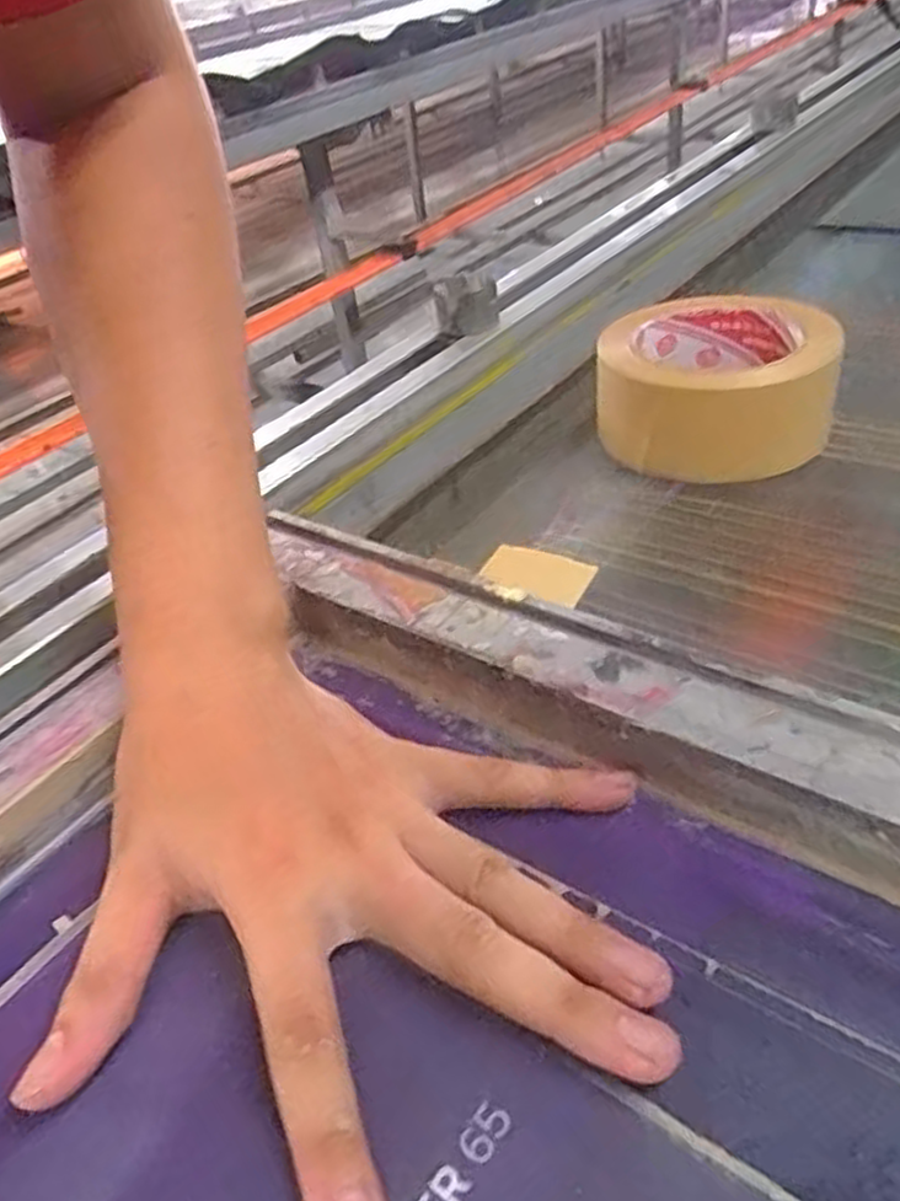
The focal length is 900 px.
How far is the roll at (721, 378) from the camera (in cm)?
45.0
